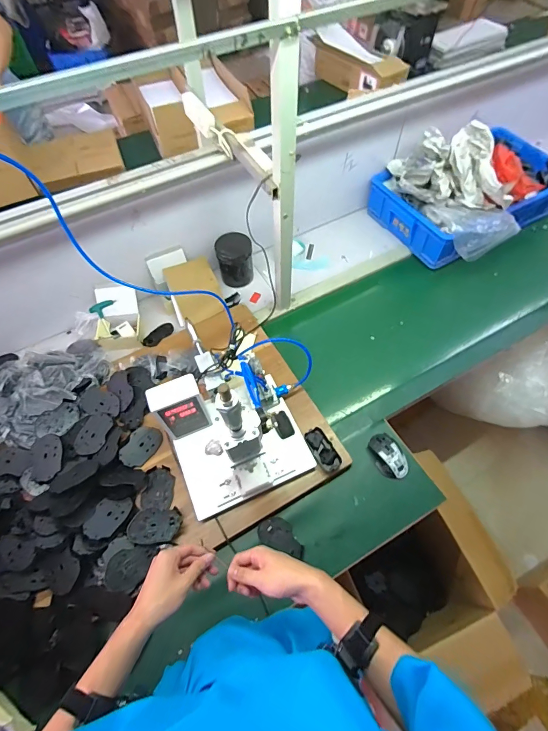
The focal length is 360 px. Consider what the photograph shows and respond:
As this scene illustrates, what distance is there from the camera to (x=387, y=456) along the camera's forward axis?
90.3 centimetres

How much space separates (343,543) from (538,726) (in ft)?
4.114

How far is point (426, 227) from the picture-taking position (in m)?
1.194

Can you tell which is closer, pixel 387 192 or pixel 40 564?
pixel 40 564

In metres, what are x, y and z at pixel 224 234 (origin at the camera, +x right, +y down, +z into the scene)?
(-0.158, -0.421, 1.167)

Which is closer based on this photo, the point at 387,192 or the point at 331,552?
the point at 331,552

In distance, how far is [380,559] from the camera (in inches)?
50.89

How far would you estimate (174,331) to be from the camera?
1.126m

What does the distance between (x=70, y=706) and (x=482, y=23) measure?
2781 mm

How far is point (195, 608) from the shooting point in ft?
2.608

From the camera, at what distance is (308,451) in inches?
35.34

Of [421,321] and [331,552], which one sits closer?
[331,552]

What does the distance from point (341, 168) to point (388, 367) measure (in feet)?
2.277

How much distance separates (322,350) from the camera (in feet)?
3.851

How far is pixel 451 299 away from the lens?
3.912 ft

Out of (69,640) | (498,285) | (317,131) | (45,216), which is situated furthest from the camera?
(498,285)

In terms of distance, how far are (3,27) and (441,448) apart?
233.1 centimetres

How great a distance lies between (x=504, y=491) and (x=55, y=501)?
70.15 inches

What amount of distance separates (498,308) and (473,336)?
0.480 feet

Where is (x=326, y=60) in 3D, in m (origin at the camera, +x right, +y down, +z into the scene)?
(0.285, -1.657, 1.971)

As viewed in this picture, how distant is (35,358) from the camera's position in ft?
3.328

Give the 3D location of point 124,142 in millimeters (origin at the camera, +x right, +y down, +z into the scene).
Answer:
(-759, -1133, 1841)

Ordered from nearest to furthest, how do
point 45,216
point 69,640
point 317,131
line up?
point 69,640 < point 45,216 < point 317,131
